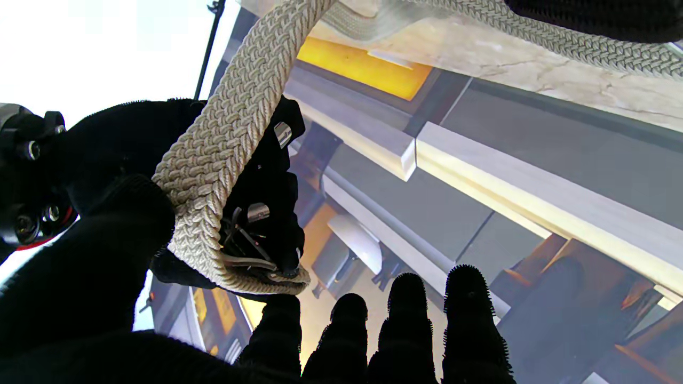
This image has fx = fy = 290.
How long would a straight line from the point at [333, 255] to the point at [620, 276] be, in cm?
38.0 centimeters
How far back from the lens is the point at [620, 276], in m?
0.286 meters
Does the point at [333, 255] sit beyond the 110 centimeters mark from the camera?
nope
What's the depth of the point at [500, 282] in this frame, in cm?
35.2 centimeters
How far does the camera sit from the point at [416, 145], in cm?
47.4 centimeters
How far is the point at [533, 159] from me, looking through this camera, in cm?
36.2 centimeters
